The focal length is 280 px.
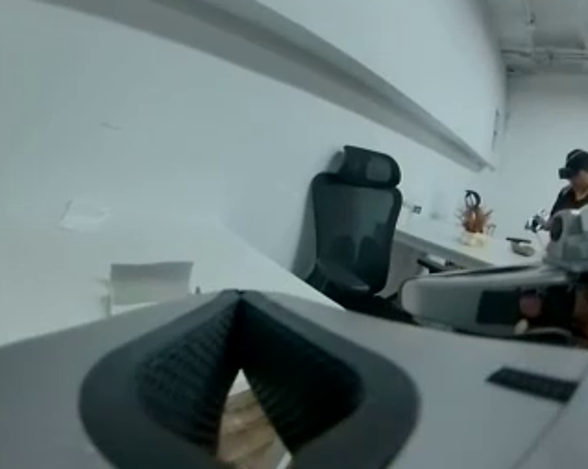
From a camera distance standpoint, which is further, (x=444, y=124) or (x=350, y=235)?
(x=444, y=124)

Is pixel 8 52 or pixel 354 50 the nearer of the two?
pixel 8 52

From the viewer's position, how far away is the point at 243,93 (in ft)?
2.693

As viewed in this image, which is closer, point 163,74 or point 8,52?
point 8,52

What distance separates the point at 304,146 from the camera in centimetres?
110.0

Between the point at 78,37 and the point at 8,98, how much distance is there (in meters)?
0.235

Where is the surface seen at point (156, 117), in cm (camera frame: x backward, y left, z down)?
(-66.5, 38.4, -31.6)

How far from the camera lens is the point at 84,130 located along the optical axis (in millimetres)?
551

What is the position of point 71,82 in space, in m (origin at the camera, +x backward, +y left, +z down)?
(-0.477, 0.546, -0.347)

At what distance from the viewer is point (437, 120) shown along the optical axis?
1.672 m

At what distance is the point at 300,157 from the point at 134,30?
0.767 metres

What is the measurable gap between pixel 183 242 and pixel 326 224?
2.183ft

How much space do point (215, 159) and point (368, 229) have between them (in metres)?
0.803

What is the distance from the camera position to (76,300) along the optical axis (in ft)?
1.301

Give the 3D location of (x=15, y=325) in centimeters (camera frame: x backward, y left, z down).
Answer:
(-28.8, 37.5, 16.0)

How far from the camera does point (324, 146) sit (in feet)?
3.886

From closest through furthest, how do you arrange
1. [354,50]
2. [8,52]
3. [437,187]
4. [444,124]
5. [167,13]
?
[8,52] < [167,13] < [354,50] < [444,124] < [437,187]

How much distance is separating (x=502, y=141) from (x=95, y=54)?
4932 millimetres

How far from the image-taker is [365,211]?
1316 millimetres

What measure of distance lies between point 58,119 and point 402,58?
1424 mm

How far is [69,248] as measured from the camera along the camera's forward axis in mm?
514

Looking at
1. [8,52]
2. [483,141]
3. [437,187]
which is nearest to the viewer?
[8,52]

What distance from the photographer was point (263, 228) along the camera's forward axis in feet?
3.637
